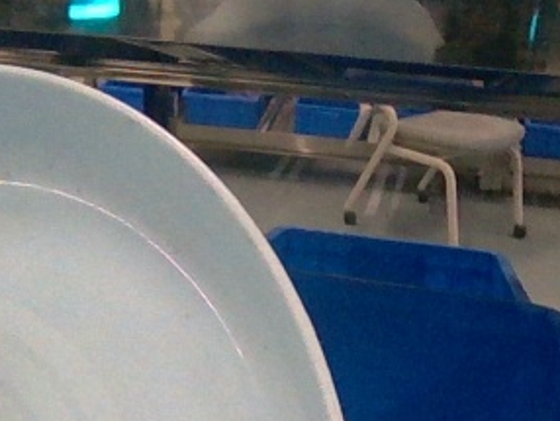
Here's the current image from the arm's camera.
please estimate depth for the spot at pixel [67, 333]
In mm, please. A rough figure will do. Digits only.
126
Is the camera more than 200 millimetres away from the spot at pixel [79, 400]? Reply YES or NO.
NO
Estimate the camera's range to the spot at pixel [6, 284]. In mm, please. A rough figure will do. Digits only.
133
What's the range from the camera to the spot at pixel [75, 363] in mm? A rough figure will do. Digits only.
124
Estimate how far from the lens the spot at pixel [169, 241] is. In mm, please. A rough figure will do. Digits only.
121
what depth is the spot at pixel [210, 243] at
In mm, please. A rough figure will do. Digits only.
111
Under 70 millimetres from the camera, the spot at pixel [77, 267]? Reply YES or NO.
NO
